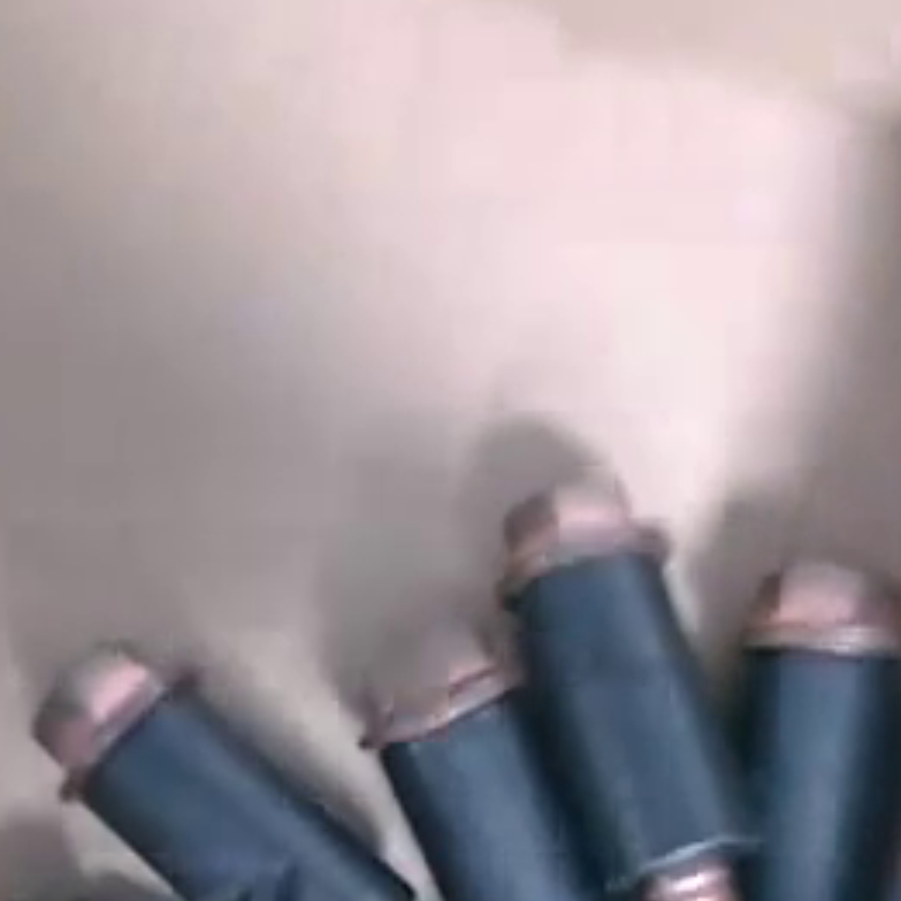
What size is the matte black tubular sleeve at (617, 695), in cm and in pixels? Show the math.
True span ≈ 3.5 cm
Edges: (569, 563), (679, 865)
Span in the image = √((679 - 569)² + (865 - 563)²) = 321 px
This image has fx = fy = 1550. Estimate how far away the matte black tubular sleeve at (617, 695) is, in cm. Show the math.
Depth = focal length · true span / span in the image = 1550 · 3.5 / 321 = 16.9 cm
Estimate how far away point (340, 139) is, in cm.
19.2
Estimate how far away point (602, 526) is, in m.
0.175
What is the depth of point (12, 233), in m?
0.189
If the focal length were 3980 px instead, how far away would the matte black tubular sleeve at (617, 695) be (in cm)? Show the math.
Depth = focal length · true span / span in the image = 3980 · 3.5 / 321 = 43.4 cm
